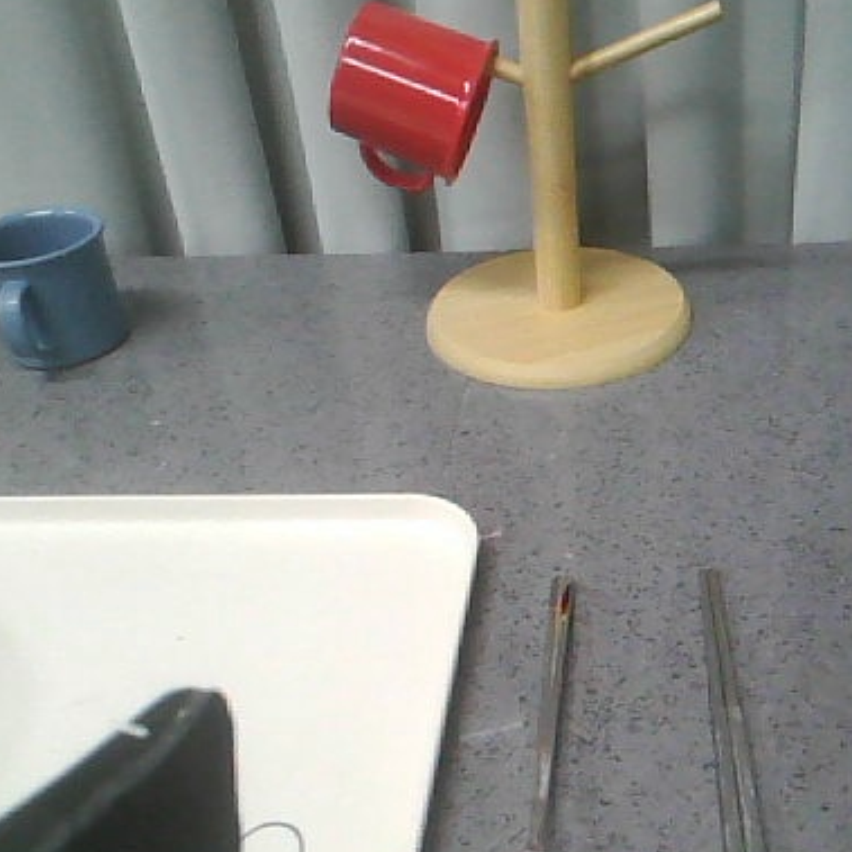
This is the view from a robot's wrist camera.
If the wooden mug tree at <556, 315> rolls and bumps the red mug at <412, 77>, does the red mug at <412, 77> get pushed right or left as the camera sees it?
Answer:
left
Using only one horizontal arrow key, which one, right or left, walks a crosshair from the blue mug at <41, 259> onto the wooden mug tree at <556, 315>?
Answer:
right
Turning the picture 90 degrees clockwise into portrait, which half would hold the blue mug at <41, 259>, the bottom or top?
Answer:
top
